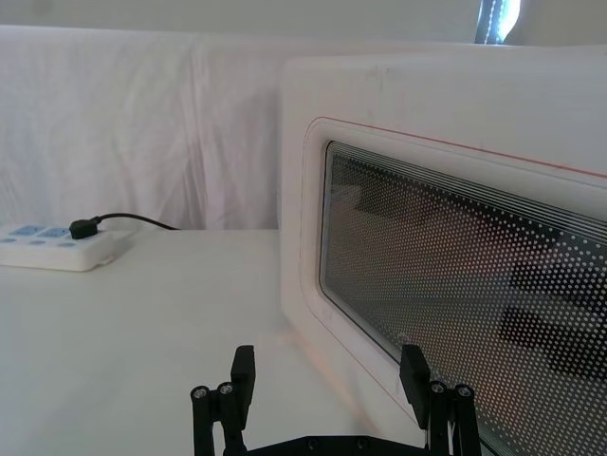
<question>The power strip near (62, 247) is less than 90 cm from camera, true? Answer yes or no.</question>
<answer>Yes</answer>
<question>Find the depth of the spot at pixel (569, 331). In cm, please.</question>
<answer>15.0</answer>
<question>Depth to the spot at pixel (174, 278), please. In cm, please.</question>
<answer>47.6</answer>
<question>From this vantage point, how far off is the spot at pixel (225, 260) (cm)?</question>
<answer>52.7</answer>
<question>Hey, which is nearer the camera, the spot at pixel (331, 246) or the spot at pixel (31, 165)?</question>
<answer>spot at pixel (331, 246)</answer>
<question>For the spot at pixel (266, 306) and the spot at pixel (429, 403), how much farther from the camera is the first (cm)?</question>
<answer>26.6</answer>
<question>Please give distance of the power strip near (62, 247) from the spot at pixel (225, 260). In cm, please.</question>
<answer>20.7</answer>
